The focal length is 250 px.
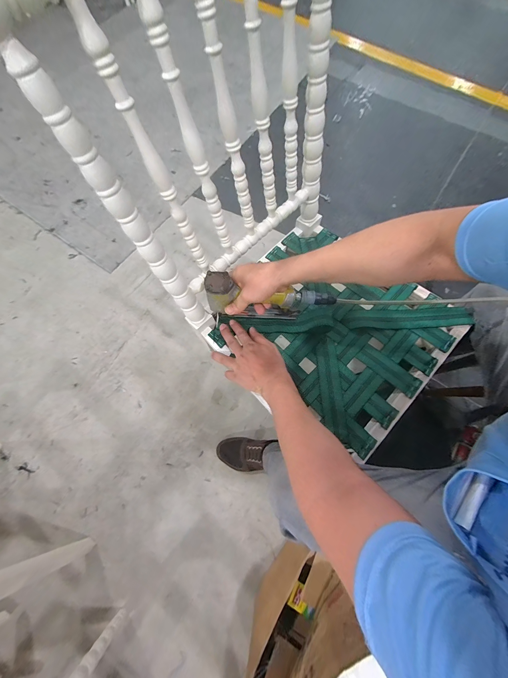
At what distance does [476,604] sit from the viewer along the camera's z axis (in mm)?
164

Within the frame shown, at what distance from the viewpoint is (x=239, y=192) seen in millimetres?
423

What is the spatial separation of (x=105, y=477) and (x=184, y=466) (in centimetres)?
26.8

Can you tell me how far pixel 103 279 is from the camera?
1083 millimetres

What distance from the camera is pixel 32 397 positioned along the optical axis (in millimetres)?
923

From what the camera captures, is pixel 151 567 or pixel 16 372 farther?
pixel 16 372

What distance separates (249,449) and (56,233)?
128.1 centimetres

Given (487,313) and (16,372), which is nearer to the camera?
(487,313)

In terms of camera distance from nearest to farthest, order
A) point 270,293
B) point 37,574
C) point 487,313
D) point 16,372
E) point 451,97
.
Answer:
1. point 270,293
2. point 487,313
3. point 37,574
4. point 16,372
5. point 451,97

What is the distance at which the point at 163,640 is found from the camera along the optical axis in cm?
74.0

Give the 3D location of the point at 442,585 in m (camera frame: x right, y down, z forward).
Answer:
(0.132, 0.173, 0.176)

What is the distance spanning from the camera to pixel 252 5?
0.883ft

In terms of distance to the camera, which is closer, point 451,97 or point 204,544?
point 204,544

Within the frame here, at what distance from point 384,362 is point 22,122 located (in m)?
2.083

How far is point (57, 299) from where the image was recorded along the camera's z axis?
104.7cm

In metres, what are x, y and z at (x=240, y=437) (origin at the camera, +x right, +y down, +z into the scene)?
(-0.048, 0.346, 0.876)

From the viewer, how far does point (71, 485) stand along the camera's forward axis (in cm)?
85.6

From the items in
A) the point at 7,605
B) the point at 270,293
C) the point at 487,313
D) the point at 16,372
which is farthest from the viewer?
the point at 16,372

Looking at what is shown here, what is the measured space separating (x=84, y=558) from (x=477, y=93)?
2.799 meters

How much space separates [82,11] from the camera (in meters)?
0.196

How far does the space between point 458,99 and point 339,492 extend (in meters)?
2.157

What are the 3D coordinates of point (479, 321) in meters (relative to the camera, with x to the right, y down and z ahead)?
(0.483, -0.038, 0.535)

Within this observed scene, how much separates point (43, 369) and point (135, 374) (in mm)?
352
